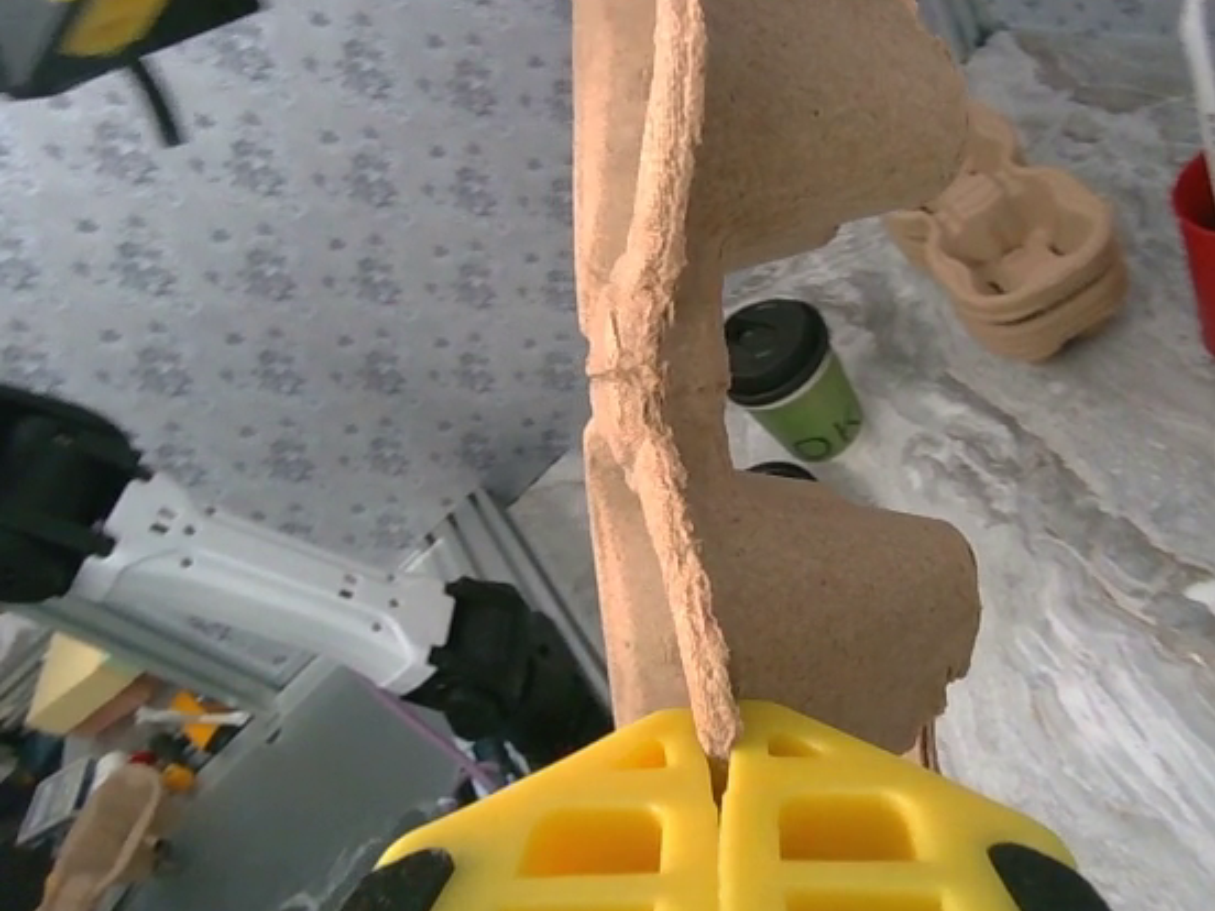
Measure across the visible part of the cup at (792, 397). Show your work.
True size ≈ 12.7 cm
Opposite edges: (754, 305), (819, 461)
Size in the image = √((819 − 754)² + (461 − 305)²) = 169 px
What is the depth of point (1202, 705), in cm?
43.7
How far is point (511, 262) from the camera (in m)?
0.811
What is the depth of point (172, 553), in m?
0.455
